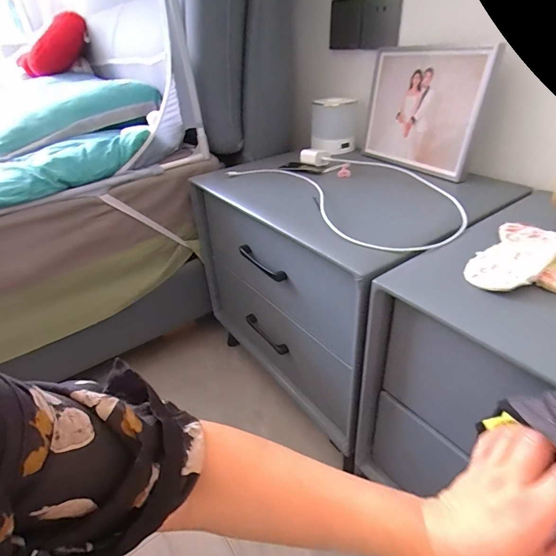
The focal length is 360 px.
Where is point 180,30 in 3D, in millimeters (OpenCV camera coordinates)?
(-197, -497, 732)

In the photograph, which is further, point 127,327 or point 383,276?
point 127,327

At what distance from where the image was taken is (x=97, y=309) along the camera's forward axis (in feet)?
2.610

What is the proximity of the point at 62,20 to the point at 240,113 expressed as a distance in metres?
1.038

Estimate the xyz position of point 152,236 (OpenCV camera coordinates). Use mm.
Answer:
(-284, -94, 825)

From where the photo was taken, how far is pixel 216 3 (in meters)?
0.663

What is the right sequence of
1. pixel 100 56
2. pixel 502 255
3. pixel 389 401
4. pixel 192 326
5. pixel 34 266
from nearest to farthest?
1. pixel 502 255
2. pixel 389 401
3. pixel 34 266
4. pixel 192 326
5. pixel 100 56

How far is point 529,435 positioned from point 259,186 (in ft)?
1.833

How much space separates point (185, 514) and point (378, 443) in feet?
1.086

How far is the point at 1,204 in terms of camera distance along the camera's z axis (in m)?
0.639

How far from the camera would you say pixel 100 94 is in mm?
908

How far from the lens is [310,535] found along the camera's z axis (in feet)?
0.973

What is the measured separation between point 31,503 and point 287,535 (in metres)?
0.192

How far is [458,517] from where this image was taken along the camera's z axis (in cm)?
27.7

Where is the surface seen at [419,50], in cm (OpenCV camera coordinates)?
(24.9, -40.0, 64.0)

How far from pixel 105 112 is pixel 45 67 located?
0.947 meters

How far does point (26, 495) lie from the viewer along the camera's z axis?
205 millimetres

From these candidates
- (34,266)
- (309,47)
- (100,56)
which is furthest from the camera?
(100,56)

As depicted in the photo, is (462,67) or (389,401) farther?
(462,67)

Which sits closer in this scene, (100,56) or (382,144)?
(382,144)

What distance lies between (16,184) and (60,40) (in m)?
1.134

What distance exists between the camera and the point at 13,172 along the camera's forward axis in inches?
26.60

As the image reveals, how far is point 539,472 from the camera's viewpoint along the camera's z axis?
10.49 inches
